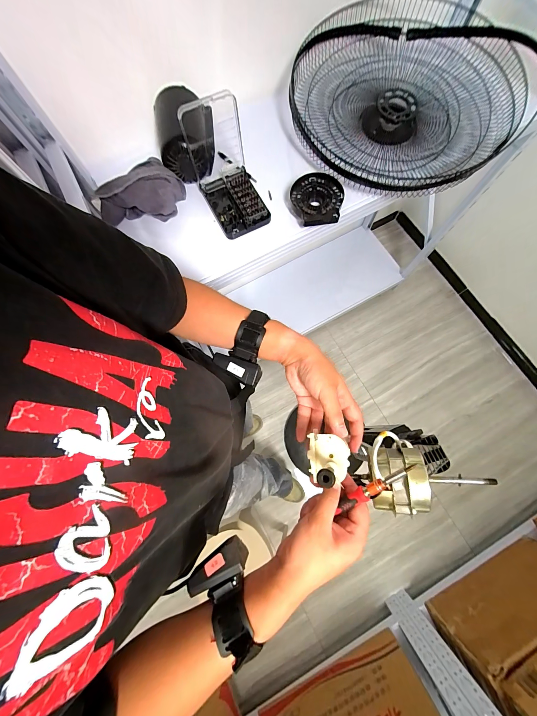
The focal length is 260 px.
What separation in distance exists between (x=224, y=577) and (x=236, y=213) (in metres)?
0.652

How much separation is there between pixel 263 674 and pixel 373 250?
2.126 meters

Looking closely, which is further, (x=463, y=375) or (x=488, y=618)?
(x=463, y=375)

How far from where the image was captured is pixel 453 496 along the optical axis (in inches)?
47.86

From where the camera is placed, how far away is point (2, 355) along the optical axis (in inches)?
6.15

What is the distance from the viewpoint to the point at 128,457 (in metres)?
0.231

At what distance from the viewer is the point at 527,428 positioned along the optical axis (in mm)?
1366

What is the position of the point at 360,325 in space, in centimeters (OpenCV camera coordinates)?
(54.6, -19.0, 153.4)

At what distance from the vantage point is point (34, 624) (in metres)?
0.154

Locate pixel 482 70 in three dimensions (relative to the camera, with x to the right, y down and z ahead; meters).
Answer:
(0.544, -0.732, 0.658)

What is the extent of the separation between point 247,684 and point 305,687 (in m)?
0.295

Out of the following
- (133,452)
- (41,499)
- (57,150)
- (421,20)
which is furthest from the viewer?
(421,20)

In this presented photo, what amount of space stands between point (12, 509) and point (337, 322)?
1.533 m

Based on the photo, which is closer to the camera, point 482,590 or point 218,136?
point 218,136

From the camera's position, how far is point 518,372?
4.640ft

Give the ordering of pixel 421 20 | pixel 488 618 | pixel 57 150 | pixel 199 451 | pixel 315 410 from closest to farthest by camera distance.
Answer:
pixel 199 451 < pixel 315 410 < pixel 57 150 < pixel 421 20 < pixel 488 618

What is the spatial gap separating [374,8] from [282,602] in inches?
50.86

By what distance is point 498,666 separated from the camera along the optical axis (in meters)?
0.730

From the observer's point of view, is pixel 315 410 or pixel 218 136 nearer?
pixel 315 410

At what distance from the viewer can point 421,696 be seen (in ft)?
2.600

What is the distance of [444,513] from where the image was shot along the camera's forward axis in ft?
4.077

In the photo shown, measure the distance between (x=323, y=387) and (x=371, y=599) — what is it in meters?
1.384

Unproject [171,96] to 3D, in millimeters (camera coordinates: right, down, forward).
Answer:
(-219, -588, 582)
